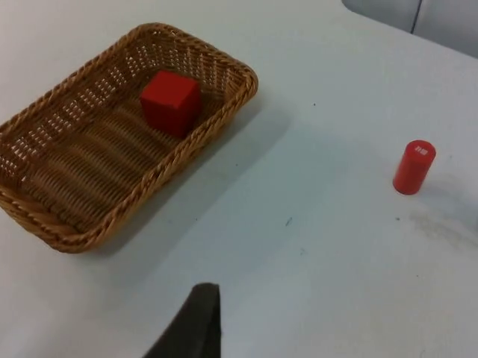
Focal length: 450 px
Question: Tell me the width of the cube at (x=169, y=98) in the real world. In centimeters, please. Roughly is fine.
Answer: about 7 cm

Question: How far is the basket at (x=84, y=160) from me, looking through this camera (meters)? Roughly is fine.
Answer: about 0.53 m

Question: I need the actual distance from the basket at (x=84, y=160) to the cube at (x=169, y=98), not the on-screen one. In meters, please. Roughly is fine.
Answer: about 0.13 m

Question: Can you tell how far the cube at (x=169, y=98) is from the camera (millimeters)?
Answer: about 505 mm

